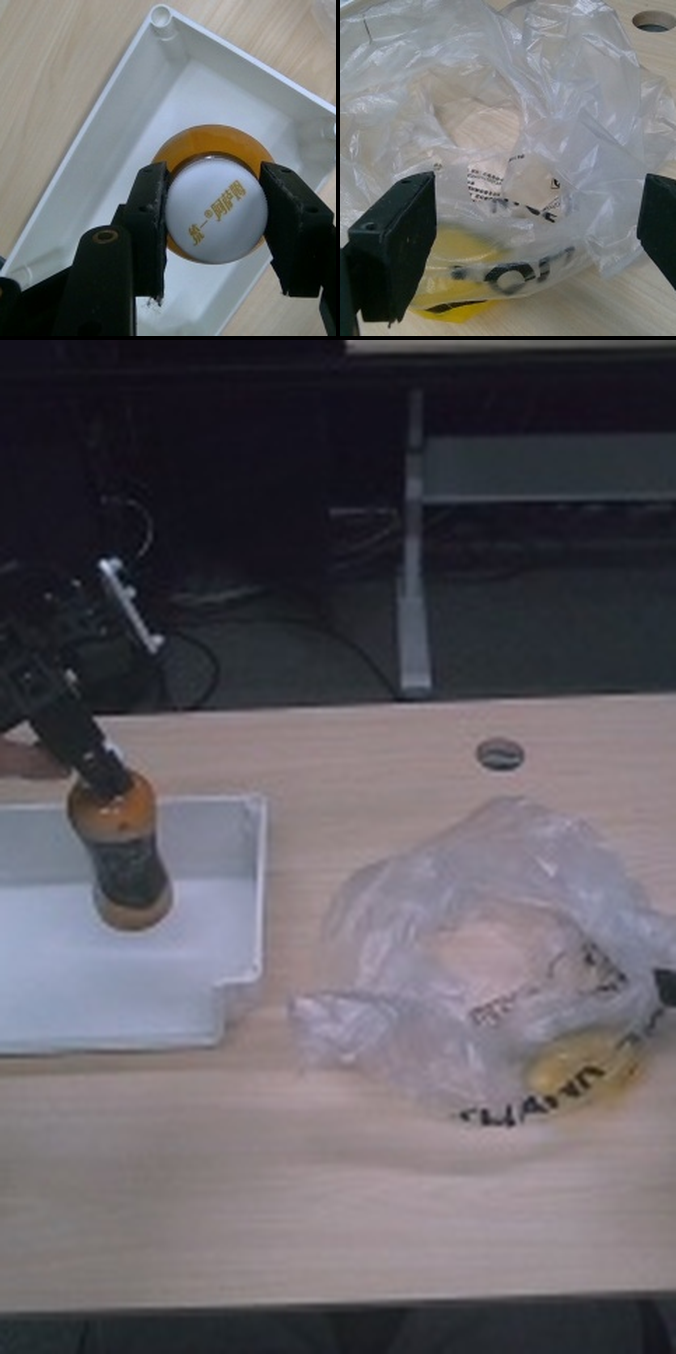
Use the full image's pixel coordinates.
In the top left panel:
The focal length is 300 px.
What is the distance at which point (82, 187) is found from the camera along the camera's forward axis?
32.2cm

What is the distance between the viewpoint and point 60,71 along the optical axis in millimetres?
352

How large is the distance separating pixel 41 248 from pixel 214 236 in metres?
0.279

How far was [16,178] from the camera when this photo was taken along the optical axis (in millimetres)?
371

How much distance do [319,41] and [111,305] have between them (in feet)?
1.092

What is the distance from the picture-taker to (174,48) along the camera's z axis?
292mm

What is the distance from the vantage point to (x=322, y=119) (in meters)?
0.248

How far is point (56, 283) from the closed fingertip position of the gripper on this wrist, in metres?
0.063

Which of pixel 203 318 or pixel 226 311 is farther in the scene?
pixel 203 318

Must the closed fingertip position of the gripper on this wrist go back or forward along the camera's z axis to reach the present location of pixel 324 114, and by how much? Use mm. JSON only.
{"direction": "forward", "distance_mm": 128}

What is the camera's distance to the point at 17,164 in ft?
1.211

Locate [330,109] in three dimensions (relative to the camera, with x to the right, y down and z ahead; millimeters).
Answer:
(126, -45, 227)

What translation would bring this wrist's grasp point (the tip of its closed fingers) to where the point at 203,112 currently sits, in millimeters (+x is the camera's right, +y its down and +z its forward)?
(22, -67, 212)

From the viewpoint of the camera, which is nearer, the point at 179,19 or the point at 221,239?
the point at 221,239

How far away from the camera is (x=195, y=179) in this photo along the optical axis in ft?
0.294

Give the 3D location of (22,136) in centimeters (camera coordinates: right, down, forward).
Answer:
(-16.9, -3.7, 36.6)

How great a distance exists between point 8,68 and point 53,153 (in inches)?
4.42

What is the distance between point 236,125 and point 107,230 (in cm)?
26.7

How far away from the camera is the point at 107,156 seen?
33.5cm

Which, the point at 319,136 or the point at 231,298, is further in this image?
the point at 231,298

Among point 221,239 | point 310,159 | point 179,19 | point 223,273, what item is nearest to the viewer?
point 221,239

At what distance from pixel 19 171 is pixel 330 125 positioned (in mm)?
337

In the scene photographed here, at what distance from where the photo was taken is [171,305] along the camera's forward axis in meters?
0.343

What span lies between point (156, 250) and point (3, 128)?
0.356 metres

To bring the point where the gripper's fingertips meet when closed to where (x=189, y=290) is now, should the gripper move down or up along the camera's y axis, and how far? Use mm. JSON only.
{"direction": "down", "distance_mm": 129}

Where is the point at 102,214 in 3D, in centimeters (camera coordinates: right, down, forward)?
(-7.4, 5.4, 35.2)

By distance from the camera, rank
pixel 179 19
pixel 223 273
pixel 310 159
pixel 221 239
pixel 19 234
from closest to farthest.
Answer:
pixel 221 239 < pixel 179 19 < pixel 310 159 < pixel 223 273 < pixel 19 234
